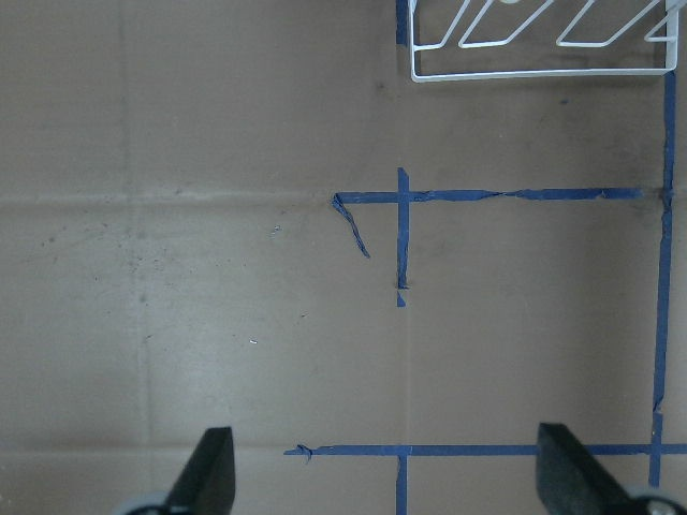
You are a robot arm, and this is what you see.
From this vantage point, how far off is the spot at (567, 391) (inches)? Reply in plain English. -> Approximately 18.4 inches.
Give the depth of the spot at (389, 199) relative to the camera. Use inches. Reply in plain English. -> Somewhere near 18.0 inches.
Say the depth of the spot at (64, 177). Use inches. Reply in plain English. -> The camera is 18.2 inches from the spot at (64, 177).
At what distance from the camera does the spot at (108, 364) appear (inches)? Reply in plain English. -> Somewhere near 18.8 inches.
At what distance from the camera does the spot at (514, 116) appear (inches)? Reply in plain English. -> Maybe 17.6 inches.
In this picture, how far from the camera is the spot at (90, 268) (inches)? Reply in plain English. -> 18.5 inches or so.
